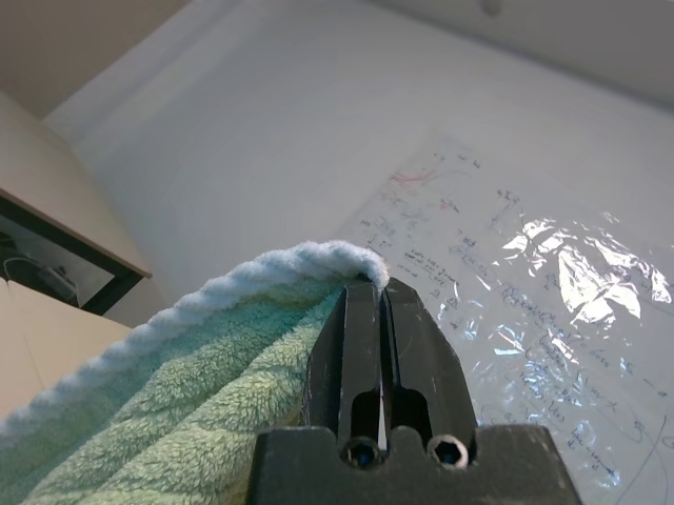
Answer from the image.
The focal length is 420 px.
Question: Which lies at the greater depth: the surface at (253, 87) or the surface at (427, 254)?
Answer: The surface at (253, 87).

Question: Which lies at the greater depth: the surface at (486, 408) or the surface at (390, 221)?
Answer: The surface at (390, 221).

Question: Which lies at the greater depth: the surface at (314, 68) or the surface at (174, 296)?
Answer: The surface at (314, 68).

Question: What's the distance from my viewpoint to the surface at (538, 166)?
Answer: About 1.47 metres.

